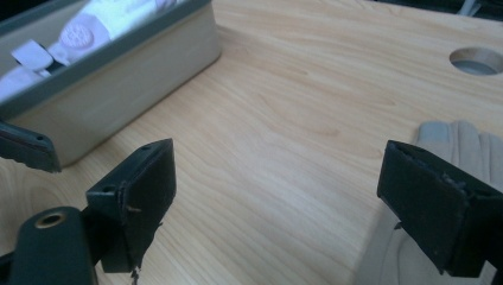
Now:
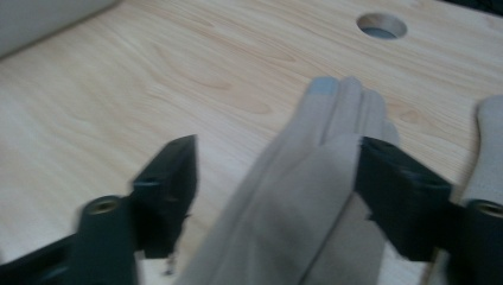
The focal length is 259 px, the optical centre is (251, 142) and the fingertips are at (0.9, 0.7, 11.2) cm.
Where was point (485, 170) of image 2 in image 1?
out of view
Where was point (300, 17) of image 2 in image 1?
[390, 59]
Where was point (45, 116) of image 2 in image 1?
[186, 165]
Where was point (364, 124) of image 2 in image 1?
[490, 170]
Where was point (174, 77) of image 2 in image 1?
[286, 126]
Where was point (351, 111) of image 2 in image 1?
[474, 157]
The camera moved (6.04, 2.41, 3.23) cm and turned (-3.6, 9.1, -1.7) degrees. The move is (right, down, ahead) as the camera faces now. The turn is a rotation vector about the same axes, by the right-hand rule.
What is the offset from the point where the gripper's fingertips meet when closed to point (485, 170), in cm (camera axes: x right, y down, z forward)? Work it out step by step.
Match in image 1: out of view, so can't triangulate
Depth ≈ 16.4 cm
Right of the camera ≈ 15.0 cm
Down from the camera ≈ 1.8 cm
Offset = (right, down, depth) − fingertips = (15.0, 1.8, 16.4) − (0.9, 0.7, 11.2) = (14.1, 1.1, 5.2) cm
Between the fingers? no
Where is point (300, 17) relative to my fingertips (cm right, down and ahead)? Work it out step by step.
Match in image 1: (390, 59)
Lens distortion: small
Without the rotation = (390, 59) rotated by (3.6, -9.1, 1.7) degrees = (345, 51)
Shift in x = 345 − 300 = 45 px
Pixels from centre = 345 − 251 = 94 px
Depth = (focal length × move right − pixels from centre × move ahead) / shift = (259 × 6.04 − 94 × 3.23) / 45 = (1564.36 − 303.62) / 45 = 1260.74 / 45 = 28.0 cm
Right of the camera = (x − centre x) × depth / focal length = (300 − 251) × 28.0 / 259 = 5.3 cm
Down from the camera = (y − centre y) × depth / focal length = (17 − 142) × 28.0 / 259 = -13.5 cm
Offset = (right, down, depth) − fingertips = (5.3, -13.5, 28.0) − (0.9, 0.7, 11.2) = (4.4, -14.2, 16.8) cm
Between the fingers? no
